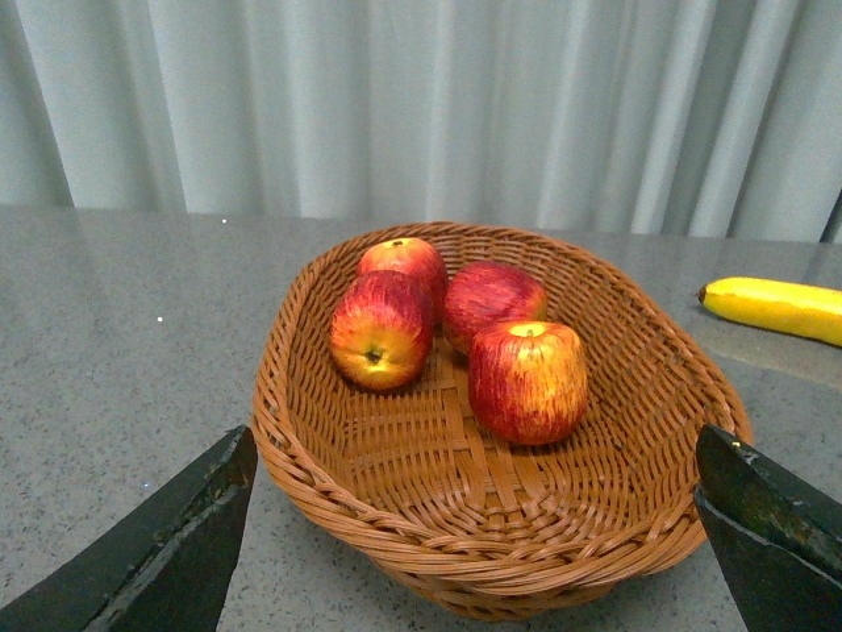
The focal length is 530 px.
Query: can u tell if the apple basket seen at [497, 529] is left or right of gripper
Result: right
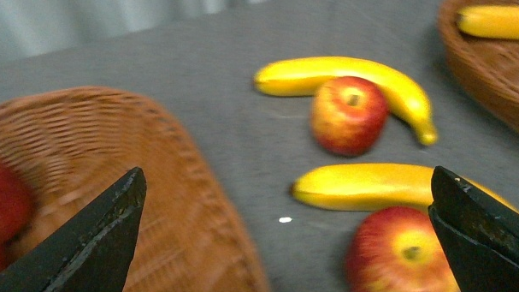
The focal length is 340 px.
Query: can u tell if the apple basket seen at [69, 140] is left or right of gripper
Result: left
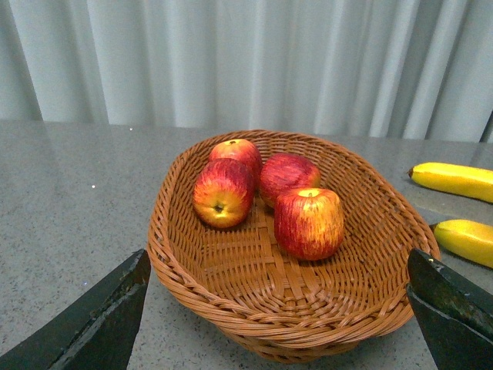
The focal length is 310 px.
Query: can u tell if the apple basket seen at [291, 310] is left or right of gripper
Result: right
